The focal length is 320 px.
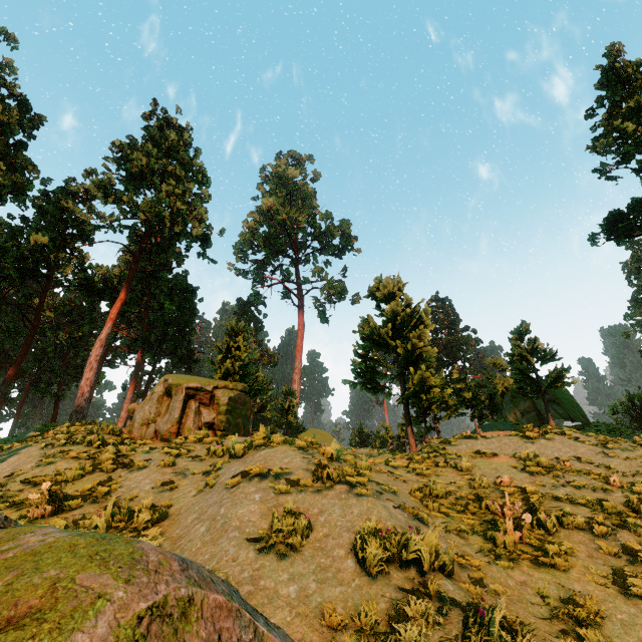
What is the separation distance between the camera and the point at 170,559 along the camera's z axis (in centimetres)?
187

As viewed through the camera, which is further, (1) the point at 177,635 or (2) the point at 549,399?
(2) the point at 549,399

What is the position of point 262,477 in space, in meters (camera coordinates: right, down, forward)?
(-1.22, 3.25, 6.65)

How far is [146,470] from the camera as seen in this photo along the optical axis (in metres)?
8.21

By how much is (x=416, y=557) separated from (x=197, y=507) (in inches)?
167

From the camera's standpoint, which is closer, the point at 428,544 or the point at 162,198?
the point at 428,544

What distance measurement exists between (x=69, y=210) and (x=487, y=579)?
132 feet

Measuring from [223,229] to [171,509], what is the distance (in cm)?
2654

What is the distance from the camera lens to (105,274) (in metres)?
33.4

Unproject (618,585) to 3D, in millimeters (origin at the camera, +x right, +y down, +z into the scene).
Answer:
(4611, 4098, 4977)

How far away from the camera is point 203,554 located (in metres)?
4.88

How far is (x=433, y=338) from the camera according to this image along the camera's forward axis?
55.5 meters

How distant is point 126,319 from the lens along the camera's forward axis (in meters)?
37.8

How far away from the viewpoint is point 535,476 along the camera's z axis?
9.15 metres

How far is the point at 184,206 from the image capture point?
2538 cm

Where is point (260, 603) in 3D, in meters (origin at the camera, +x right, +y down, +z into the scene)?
(-0.74, 3.47, 3.94)

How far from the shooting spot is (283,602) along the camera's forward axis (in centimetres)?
398

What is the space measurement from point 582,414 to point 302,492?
1090 inches

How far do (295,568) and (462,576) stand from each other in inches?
98.3

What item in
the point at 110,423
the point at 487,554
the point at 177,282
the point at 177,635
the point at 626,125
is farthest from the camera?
the point at 177,282

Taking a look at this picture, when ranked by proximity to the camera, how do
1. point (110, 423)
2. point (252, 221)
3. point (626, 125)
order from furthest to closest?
point (252, 221)
point (626, 125)
point (110, 423)

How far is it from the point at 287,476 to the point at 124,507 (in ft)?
11.7

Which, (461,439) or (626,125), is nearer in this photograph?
(461,439)
